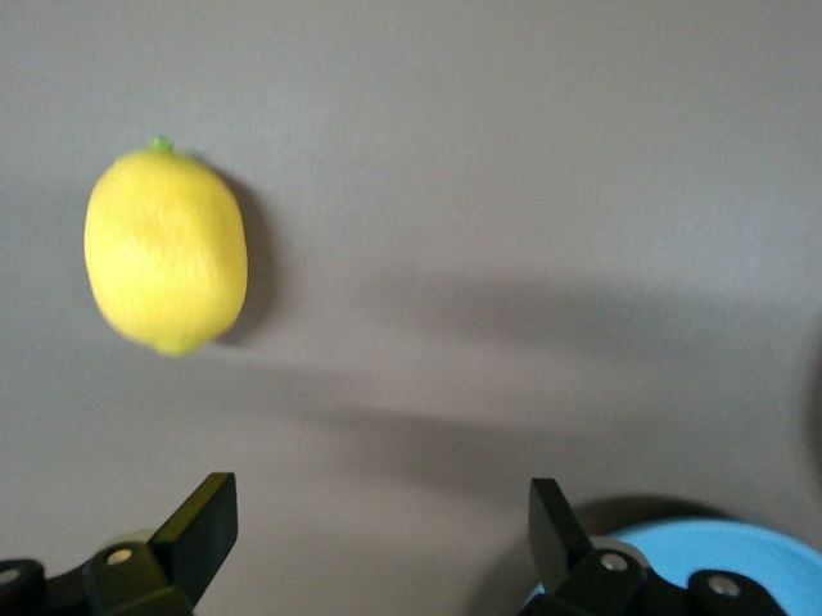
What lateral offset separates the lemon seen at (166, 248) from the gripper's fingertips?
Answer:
left 3.4 inches
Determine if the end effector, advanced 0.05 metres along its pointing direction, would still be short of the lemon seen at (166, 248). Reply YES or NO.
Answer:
NO
